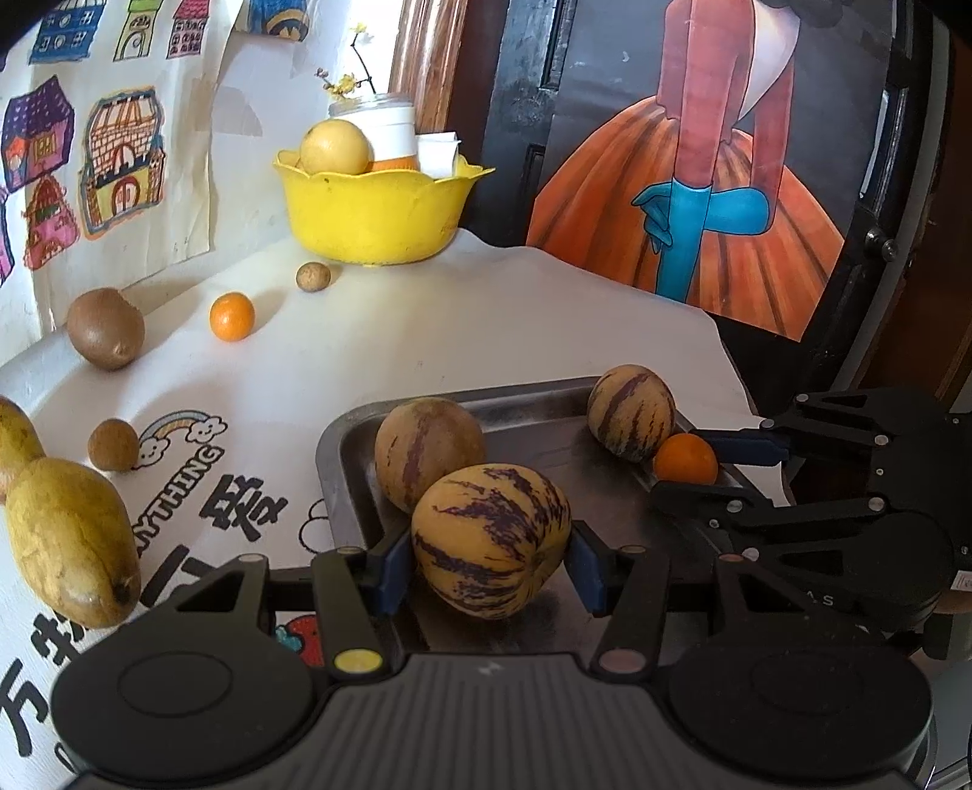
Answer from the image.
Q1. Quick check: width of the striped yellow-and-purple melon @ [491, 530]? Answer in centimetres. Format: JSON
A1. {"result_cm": 4.5}

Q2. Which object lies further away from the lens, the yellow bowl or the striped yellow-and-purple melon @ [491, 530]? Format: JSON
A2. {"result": "yellow bowl"}

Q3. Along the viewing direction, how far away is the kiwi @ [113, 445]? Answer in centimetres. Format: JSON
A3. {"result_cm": 15.6}

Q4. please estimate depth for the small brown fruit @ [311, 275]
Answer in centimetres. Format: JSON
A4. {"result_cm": 33.3}

